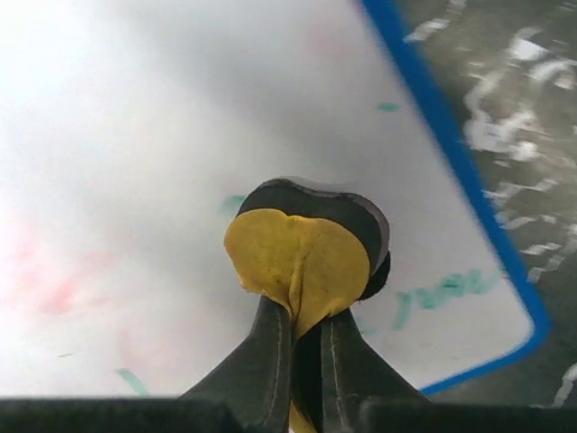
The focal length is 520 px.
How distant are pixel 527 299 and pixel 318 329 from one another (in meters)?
0.111

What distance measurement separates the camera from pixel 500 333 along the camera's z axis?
19.3cm

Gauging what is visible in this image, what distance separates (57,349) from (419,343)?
0.128 metres

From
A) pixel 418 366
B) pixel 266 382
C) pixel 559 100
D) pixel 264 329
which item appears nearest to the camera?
pixel 266 382

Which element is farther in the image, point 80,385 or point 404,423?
point 80,385

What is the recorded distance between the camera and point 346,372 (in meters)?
0.088

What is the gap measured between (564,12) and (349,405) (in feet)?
0.515

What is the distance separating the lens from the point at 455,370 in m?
0.201

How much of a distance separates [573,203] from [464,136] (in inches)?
1.77

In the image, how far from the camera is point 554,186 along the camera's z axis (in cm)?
17.9

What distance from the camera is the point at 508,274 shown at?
0.187 metres

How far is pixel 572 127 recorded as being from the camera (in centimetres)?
17.4

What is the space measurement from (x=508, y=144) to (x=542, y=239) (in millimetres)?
37

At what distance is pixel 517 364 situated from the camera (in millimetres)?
195

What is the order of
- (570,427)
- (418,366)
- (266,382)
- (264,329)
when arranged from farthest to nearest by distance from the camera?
(418,366) → (264,329) → (266,382) → (570,427)

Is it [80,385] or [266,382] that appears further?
[80,385]

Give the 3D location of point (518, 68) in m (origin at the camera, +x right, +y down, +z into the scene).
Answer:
(0.078, -0.050, 0.175)

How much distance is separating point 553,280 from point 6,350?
19.0 cm

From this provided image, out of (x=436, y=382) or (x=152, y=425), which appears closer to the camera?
(x=152, y=425)

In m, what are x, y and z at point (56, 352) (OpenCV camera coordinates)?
(-0.076, 0.045, 0.173)

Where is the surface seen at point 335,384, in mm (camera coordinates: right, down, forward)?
(8, 27, 83)

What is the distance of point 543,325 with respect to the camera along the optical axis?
189 mm

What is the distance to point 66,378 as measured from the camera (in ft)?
0.592
